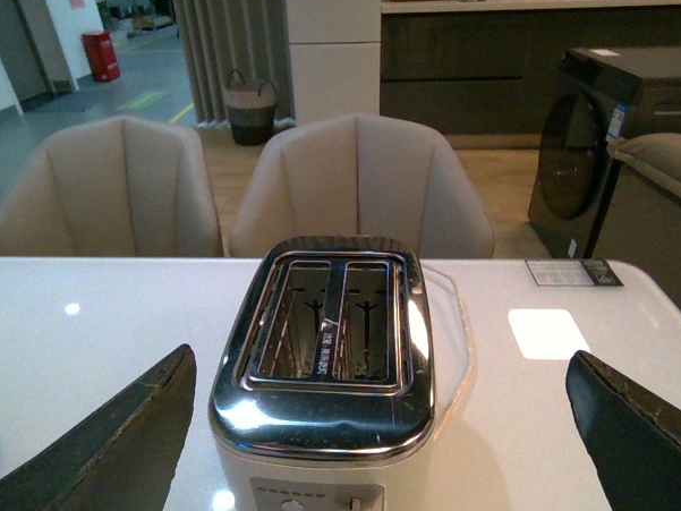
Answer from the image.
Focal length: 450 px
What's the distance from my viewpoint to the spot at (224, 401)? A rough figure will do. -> I'd estimate 29 centimeters.
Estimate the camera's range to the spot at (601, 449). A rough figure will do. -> I'd estimate 9 centimeters.
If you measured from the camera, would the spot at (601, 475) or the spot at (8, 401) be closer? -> The spot at (601, 475).
